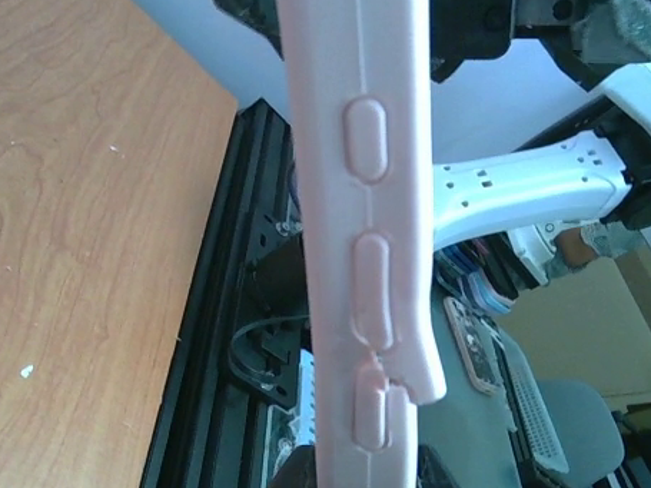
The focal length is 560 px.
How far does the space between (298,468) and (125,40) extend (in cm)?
54.2

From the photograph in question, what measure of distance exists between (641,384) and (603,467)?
226.8cm

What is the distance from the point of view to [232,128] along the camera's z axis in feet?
2.03

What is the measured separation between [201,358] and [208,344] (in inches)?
0.52

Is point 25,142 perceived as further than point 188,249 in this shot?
No

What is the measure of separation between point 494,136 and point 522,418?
17.51 inches

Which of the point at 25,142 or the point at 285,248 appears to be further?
the point at 285,248

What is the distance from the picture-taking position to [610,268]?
11.848 feet

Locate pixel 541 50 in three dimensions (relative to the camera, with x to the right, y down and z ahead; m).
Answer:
(0.258, -0.230, 0.665)

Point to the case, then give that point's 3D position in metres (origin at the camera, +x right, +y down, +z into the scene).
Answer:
(359, 216), at (0.003, -0.002, 0.047)

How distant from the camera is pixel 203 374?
0.38 m

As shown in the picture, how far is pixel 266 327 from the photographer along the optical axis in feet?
1.46

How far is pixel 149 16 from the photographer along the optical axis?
634 mm

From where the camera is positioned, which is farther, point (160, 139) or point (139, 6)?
point (139, 6)

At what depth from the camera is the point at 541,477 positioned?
2.362 feet

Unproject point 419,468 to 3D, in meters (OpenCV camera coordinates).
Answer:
(0.014, 0.032, 0.078)

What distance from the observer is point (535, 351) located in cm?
351.4

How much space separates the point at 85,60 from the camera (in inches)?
18.70
